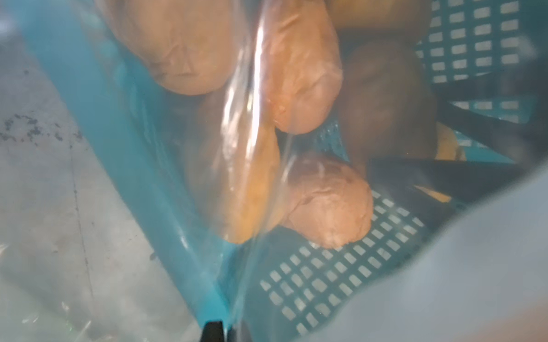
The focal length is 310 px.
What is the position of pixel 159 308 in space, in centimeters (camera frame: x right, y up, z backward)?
(-8.8, -9.8, -22.8)

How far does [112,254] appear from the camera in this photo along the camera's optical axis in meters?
0.197

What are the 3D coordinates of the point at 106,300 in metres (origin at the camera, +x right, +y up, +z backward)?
(-0.117, -0.084, -0.203)

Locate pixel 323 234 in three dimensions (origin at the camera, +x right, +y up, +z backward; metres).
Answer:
(0.028, -0.035, -0.195)

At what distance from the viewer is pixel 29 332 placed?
178 mm

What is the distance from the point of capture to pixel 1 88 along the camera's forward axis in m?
0.140

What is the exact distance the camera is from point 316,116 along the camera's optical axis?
19.5 cm

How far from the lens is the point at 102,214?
186mm

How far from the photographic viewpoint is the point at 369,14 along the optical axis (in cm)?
19.8

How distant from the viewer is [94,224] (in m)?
0.185

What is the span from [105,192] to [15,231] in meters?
0.053

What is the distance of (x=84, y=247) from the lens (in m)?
0.185

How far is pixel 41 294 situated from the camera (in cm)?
17.7
